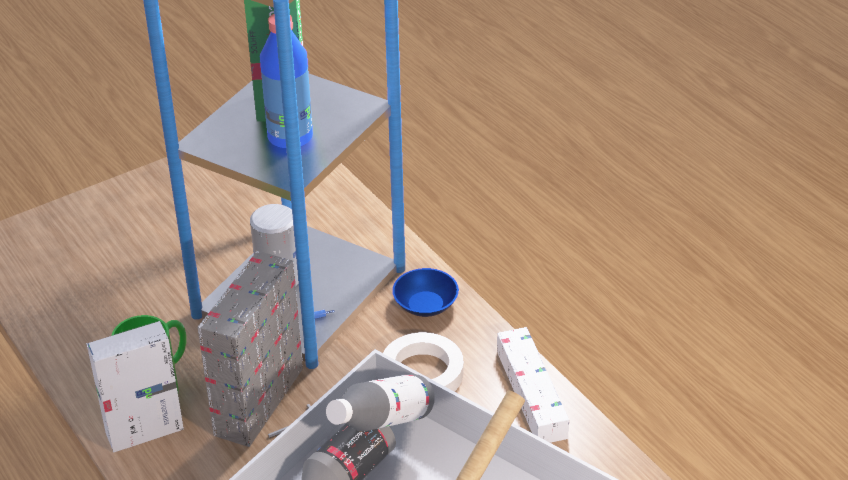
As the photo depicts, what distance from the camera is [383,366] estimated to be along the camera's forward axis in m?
2.111

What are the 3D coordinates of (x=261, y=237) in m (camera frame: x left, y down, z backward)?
(0.232, -0.004, -2.219)

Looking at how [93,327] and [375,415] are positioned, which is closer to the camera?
[375,415]

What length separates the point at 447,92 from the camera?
12.990 ft

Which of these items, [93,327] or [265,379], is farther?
[93,327]

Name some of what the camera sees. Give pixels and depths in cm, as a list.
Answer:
- box (532, 385): 210.5 cm

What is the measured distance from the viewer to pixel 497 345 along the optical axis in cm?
219.9

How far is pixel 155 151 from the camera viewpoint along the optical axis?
12.422 ft

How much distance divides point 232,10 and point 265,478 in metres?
2.483

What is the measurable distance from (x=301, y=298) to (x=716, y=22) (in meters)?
2.390

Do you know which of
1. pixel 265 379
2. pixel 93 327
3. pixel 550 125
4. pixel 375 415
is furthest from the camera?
pixel 550 125

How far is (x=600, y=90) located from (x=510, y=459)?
6.746 feet

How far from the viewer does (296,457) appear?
204.3 centimetres

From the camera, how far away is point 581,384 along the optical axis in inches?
124.47

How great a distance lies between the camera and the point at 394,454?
206.0 cm

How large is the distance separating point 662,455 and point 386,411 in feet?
3.957

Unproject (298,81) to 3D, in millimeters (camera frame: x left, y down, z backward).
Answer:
(163, -205, -2013)

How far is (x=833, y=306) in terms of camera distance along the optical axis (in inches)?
131.02
